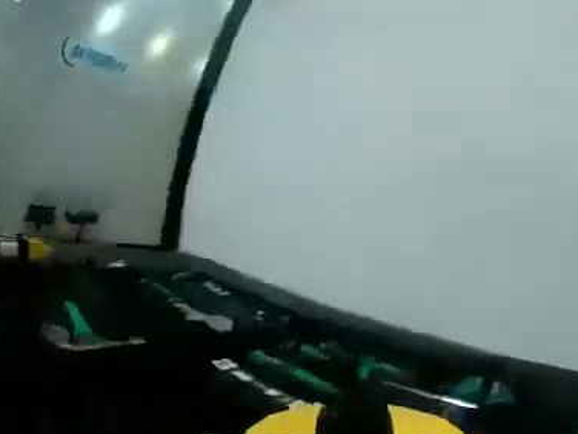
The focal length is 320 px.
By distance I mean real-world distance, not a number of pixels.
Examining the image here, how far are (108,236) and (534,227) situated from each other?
1122 mm

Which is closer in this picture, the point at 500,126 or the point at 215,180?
the point at 500,126

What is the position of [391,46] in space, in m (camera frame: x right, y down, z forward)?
(0.220, -0.415, 0.676)

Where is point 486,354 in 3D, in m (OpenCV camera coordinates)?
(0.304, 0.214, 0.405)

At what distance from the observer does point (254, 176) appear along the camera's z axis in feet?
2.900

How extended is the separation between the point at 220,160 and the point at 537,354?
95.9 cm

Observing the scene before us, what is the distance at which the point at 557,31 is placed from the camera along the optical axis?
0.428 m

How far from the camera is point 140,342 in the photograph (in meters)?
0.251

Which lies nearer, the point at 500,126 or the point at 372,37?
the point at 500,126

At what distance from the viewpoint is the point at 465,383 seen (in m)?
0.246

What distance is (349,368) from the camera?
274mm

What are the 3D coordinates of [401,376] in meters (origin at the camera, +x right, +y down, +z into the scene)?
(0.102, 0.150, 0.266)

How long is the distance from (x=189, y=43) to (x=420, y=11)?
2.543ft

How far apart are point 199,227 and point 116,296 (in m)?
0.681

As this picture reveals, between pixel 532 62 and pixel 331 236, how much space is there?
0.580 metres

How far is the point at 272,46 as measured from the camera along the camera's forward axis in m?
0.940

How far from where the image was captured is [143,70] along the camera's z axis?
92.2cm

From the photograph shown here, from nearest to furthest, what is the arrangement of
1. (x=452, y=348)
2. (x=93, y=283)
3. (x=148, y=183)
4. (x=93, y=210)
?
(x=93, y=283) → (x=452, y=348) → (x=93, y=210) → (x=148, y=183)

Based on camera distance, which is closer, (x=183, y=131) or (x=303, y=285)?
(x=303, y=285)

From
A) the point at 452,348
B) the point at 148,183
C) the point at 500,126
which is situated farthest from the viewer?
the point at 148,183

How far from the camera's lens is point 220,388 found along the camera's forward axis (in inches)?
8.32

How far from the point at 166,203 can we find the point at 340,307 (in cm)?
73.1

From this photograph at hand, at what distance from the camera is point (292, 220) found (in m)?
0.777
